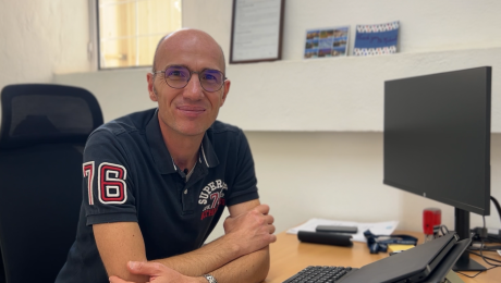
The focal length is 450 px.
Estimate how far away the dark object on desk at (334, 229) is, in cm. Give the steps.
Endpoints: (315, 228), (357, 230)
Actual size ~ 17.5 cm
Size in the image = sqrt((357 - 315)**2 + (230 - 228)**2) = 42 px
Distance from the camera = focal length * actual size / size in the image = 450 * 17.5 / 42 = 187.5 cm
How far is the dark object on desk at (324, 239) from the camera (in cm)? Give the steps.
Endpoints: (297, 235), (351, 241)
Actual size ~ 20.9 cm
Size in the image = sqrt((351 - 297)**2 + (241 - 235)**2) = 54 px
Distance from the camera = focal length * actual size / size in the image = 450 * 20.9 / 54 = 174.2 cm
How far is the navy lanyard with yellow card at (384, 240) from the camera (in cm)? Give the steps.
Endpoints: (363, 235), (417, 242)
Actual size ~ 19.9 cm
Size in the image = sqrt((417 - 363)**2 + (242 - 235)**2) = 54 px
Distance from the camera = focal length * actual size / size in the image = 450 * 19.9 / 54 = 165.8 cm
